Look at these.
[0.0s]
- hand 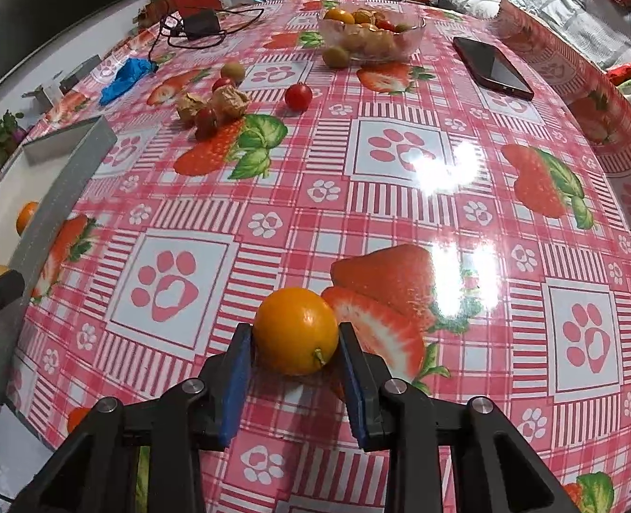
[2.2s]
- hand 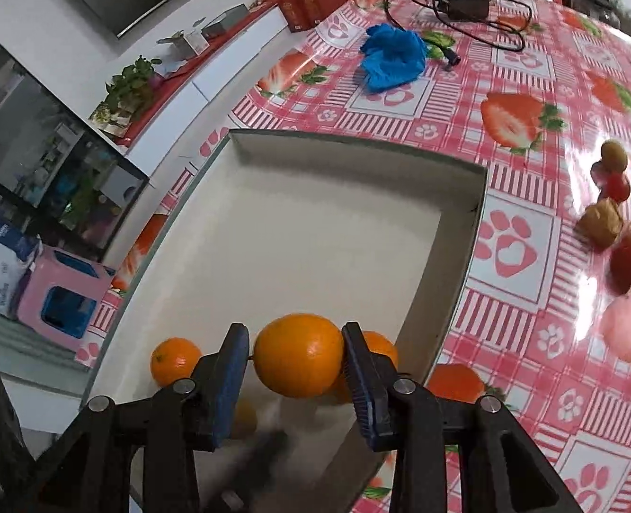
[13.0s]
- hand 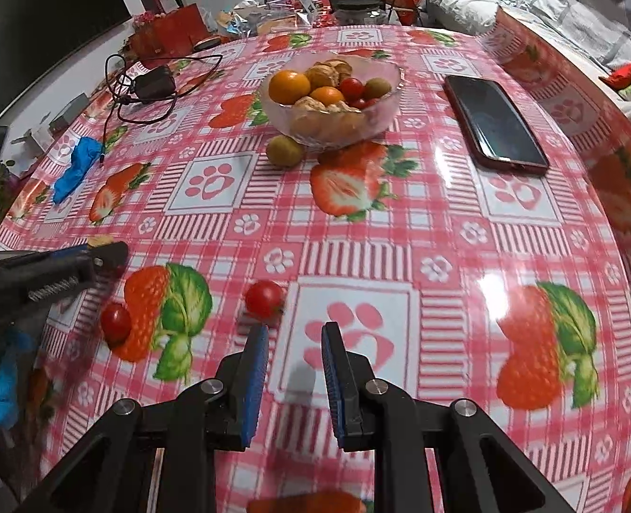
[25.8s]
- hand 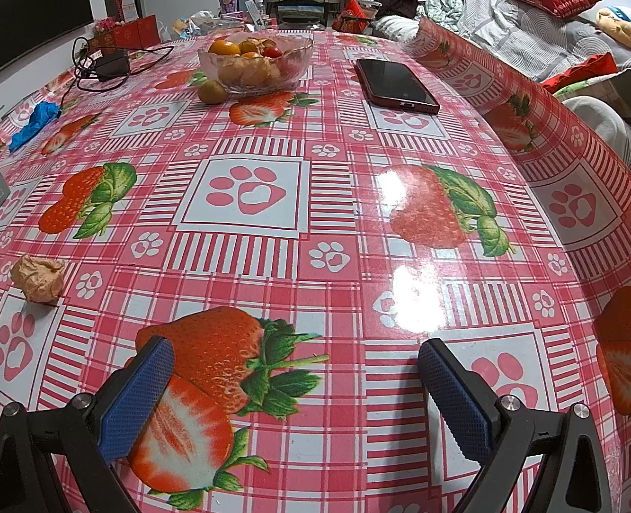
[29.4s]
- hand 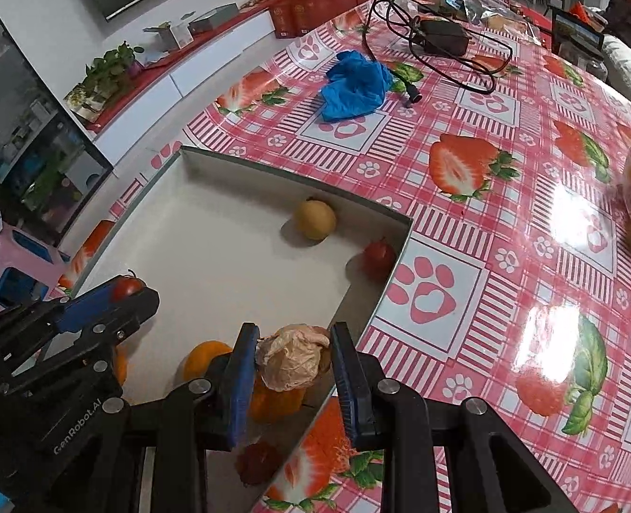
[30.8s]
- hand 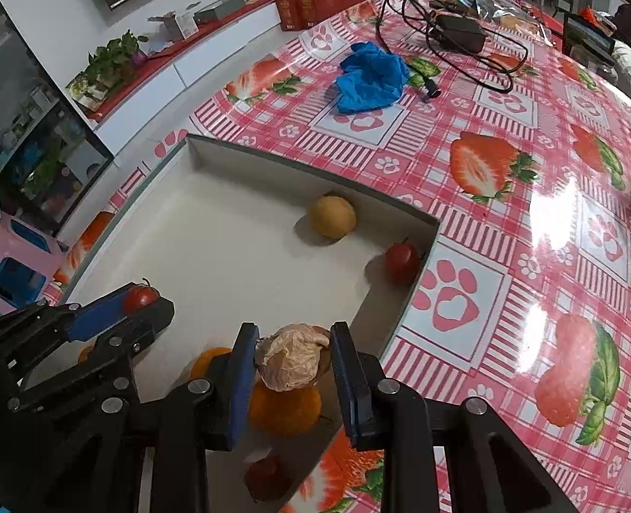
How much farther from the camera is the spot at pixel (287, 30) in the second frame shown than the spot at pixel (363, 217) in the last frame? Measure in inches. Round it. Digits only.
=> 58
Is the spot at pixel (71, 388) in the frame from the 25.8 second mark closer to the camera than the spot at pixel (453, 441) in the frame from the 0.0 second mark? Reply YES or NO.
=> NO.
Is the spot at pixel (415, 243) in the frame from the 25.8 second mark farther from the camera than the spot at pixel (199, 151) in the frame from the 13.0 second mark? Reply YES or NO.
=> NO.
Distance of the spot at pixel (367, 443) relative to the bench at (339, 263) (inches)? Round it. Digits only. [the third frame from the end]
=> 3
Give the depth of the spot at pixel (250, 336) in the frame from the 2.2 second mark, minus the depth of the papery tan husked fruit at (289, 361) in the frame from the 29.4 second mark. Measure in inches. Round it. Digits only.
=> 3
